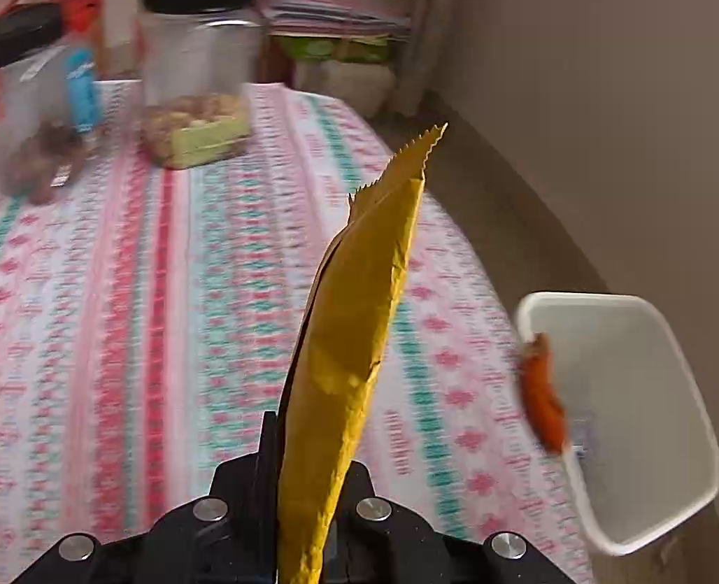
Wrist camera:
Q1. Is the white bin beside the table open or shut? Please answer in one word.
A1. Open

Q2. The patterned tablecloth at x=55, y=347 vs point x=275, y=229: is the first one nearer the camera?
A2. Yes.

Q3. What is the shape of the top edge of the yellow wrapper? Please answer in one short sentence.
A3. The top edge is jagged, with a zigzag of small teeth.

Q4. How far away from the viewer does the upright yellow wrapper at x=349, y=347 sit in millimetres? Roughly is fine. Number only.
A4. 74

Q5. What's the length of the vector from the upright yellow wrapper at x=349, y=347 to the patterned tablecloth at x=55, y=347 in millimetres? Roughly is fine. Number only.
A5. 241

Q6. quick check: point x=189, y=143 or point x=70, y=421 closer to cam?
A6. point x=70, y=421

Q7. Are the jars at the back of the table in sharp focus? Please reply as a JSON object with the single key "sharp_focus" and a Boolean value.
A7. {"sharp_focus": false}

